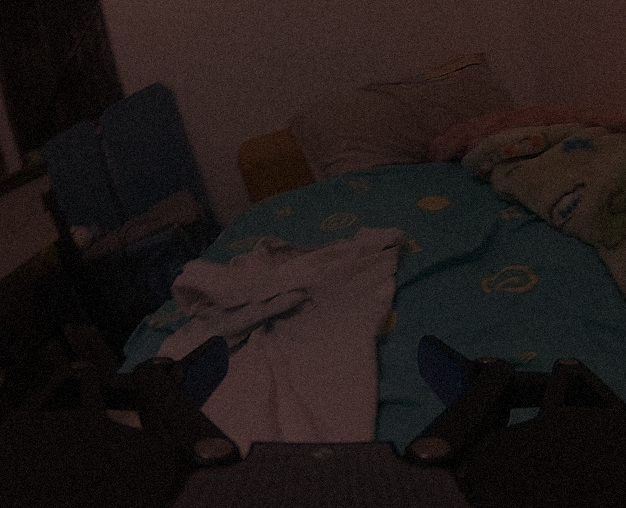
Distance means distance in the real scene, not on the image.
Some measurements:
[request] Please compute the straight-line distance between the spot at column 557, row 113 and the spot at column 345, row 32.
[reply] 79.6 cm
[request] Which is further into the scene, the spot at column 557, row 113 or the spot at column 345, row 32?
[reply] The spot at column 345, row 32
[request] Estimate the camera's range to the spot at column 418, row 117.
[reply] 100.5 cm
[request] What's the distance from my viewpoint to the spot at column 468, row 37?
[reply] 106.4 cm
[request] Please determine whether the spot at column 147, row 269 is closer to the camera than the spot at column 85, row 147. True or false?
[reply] True
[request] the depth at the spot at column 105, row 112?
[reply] 129.5 cm
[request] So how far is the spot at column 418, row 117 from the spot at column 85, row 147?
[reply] 134.6 cm
